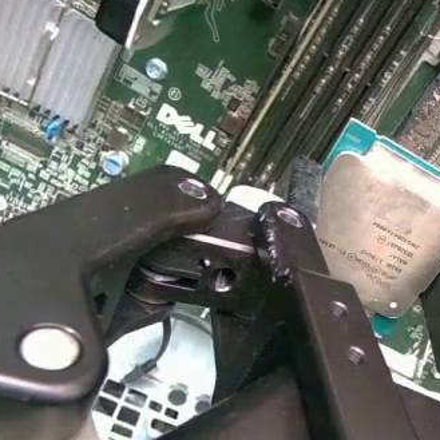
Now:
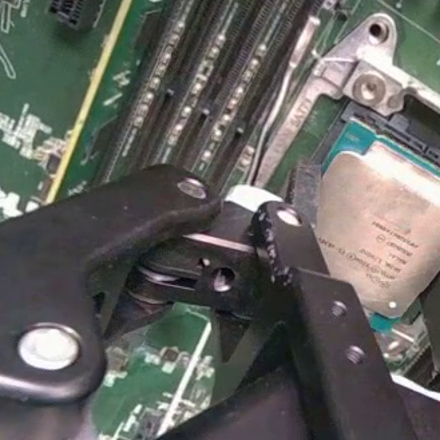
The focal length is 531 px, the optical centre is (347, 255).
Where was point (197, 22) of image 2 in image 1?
[351, 9]
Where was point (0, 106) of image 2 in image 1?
[204, 61]
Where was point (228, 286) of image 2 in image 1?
on the gripper
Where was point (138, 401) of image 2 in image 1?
hidden
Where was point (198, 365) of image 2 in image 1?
hidden
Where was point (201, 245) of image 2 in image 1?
on the gripper
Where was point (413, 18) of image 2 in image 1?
out of view
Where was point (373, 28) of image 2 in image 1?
out of view
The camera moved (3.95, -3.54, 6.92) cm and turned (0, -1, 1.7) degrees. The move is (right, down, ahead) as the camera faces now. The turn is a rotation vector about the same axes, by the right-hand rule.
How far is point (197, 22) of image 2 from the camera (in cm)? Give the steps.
Same point in image 1: (351, 9)
Lens distortion: small
Corrected for the turn = (351, 9) rotated by (0, 1, -1.7) degrees = (353, 9)
Parallax in x = 353 − 197 = 156 px
Pixels from centre = 353 − 347 = 6 px
Depth = (focal length × move right − pixels from centre × move ahead) ÷ parallax = (531 × 3.95 − 6 × 6.92) ÷ 156 = (2097.45 − 41.52) ÷ 156 = 2055.93 ÷ 156 = 13.2 cm
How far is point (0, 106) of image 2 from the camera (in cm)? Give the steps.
Same point in image 1: (204, 61)
Lens distortion: small
Corrected for the turn = (204, 61) rotated by (0, 1, -1.7) degrees = (208, 66)
Parallax in x = 208 − 0 = 208 px
Pixels from centre = 208 − 347 = -139 px
Depth = (focal length × move right − pixels from centre × move ahead) ÷ parallax = (531 × 3.95 − (-139) × 6.92) ÷ 208 = (2097.45 − (-961.88)) ÷ 208 = 3059.33 ÷ 208 = 14.7 cm
